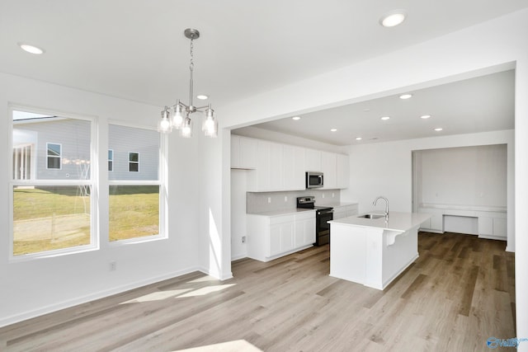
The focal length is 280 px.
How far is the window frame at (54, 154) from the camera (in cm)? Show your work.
Edge pixels: (53, 143), (53, 169)
Actual size: about 31.1 cm
Apparent size = 169 - 143 = 26 px
Distance = focal length * actual size / apparent size = 280 * 31.1 / 26 = 334.9 cm
